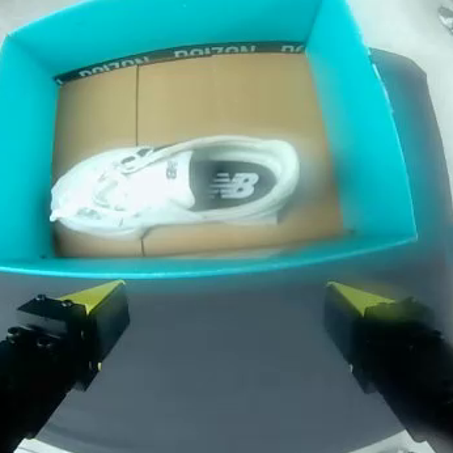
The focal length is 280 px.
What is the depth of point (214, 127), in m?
0.351
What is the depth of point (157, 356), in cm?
31.2
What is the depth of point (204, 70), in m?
0.364
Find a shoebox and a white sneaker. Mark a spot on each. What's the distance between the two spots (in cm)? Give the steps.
Shoebox: at (257, 55), depth ≈ 36.6 cm
White sneaker: at (123, 193), depth ≈ 25.0 cm
Difference across the image ≈ 24.0 cm
Depth difference = 36.6 - 25.0 = 11.6 cm
Straight-line distance = √(difference across the image² + depth difference²) = √(24.0² + 11.6²) = 26.7 cm
